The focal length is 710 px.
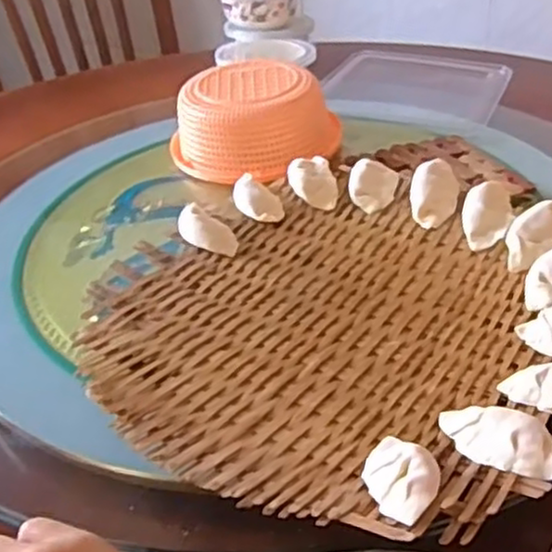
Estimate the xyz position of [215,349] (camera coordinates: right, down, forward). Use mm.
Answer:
(-38, 52, 491)

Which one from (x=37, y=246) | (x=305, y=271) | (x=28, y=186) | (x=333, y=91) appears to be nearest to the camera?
(x=305, y=271)

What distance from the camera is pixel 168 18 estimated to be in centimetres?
161.6

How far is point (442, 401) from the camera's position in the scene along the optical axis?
432 millimetres

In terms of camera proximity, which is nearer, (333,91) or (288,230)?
(288,230)

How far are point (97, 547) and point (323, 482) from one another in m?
0.120

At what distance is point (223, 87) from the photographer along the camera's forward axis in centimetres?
75.3

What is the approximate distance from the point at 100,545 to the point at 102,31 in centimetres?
147.3

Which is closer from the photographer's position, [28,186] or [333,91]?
[28,186]

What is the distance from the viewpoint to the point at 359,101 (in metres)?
0.870

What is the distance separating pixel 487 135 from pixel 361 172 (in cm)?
19.4

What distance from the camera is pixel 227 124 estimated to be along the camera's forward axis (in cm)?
70.1

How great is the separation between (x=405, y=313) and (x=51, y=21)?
1281mm

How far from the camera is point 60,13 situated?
5.151ft

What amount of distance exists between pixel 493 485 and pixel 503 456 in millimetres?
21

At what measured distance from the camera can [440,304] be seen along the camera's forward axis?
523 millimetres

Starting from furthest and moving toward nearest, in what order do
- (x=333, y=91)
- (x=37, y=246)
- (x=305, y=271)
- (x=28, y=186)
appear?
(x=333, y=91), (x=28, y=186), (x=37, y=246), (x=305, y=271)

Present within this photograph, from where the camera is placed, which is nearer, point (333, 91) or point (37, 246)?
point (37, 246)

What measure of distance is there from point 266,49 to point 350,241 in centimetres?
51.1

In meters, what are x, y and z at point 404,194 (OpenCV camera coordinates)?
(0.117, -0.071, 0.635)

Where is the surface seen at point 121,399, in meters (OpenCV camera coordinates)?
(-0.090, 0.075, 0.437)

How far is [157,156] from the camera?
2.598ft

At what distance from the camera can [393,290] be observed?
54.3 centimetres
